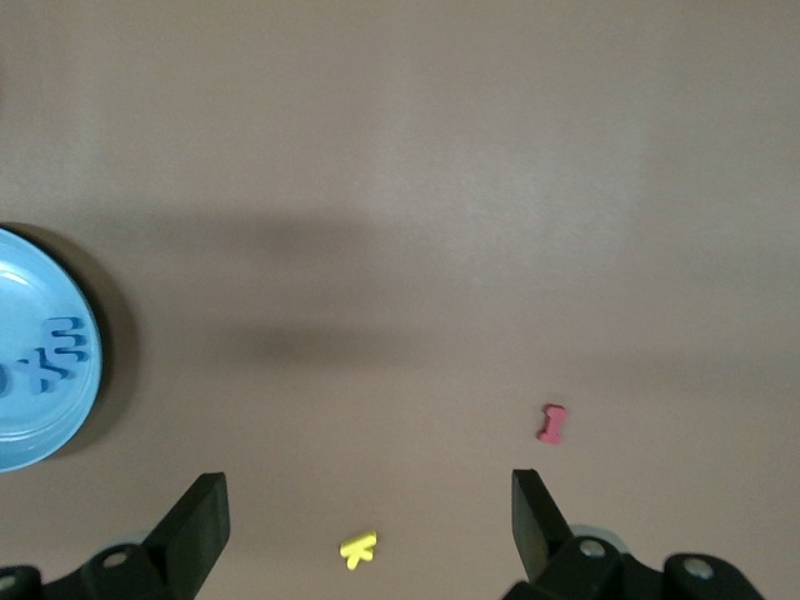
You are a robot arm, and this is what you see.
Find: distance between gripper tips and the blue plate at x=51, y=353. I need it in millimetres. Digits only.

344

